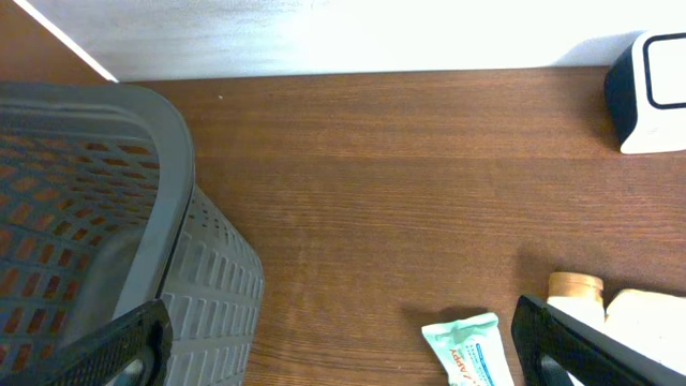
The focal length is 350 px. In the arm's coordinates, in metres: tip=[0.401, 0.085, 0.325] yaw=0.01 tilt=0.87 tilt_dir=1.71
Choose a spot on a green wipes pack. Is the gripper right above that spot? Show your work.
Green wipes pack: pixel (465, 342)
Spot straight below the gripper: (384, 338)
Gap right in the image ~ 0.085 m
Gap up in the image ~ -0.004 m
Image right, in the arm's axes = (cos(yaw), sin(yaw)) = (cos(0.01), sin(0.01)) = (1.000, 0.010)
Image up, in the arm's axes = (-sin(yaw), cos(yaw)) = (-0.010, 1.000)
Move = gap right * image right + gap up * image up = 0.085 * (1.000, 0.010) + (-0.004) * (-0.010, 1.000) = (0.085, -0.003) m
New position = tip + move = (0.401, 0.085) + (0.085, -0.003) = (0.486, 0.082) m
Distance to move = sqrt(0.085**2 + (-0.003)**2) = 0.085 m
Lined up (within 0.02 m)? 0.085 >= 0.02, so no
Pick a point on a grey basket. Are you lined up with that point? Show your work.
Grey basket: pixel (108, 212)
Spot straight below the gripper: (384, 338)
Gap right in the image ~ -0.337 m
Gap up in the image ~ 0.139 m
Image right, in the arm's axes = (cos(yaw), sin(yaw)) = (cos(0.01), sin(0.01)) = (1.000, 0.010)
Image up, in the arm's axes = (-sin(yaw), cos(yaw)) = (-0.010, 1.000)
Move = gap right * image right + gap up * image up = -0.337 * (1.000, 0.010) + 0.139 * (-0.010, 1.000) = (-0.338, 0.136) m
New position = tip + move = (0.401, 0.085) + (-0.338, 0.136) = (0.063, 0.221) m
Distance to move = sqrt((-0.338)**2 + 0.136**2) = 0.364 m
Lined up (within 0.02 m)? 0.364 >= 0.02, so no
